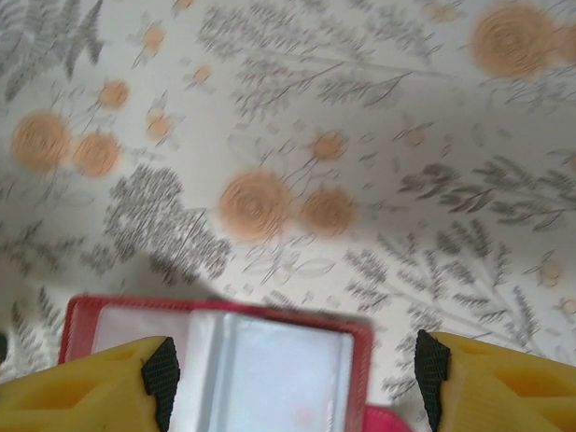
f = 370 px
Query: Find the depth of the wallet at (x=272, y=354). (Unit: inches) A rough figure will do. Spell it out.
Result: Eight inches
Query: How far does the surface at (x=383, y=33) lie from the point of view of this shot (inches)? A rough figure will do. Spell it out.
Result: Eight inches
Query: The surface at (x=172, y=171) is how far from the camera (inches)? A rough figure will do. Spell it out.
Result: Nine inches
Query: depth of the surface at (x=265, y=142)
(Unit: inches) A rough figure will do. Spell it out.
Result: Eight inches
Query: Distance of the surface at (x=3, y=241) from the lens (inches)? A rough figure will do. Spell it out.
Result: Nine inches
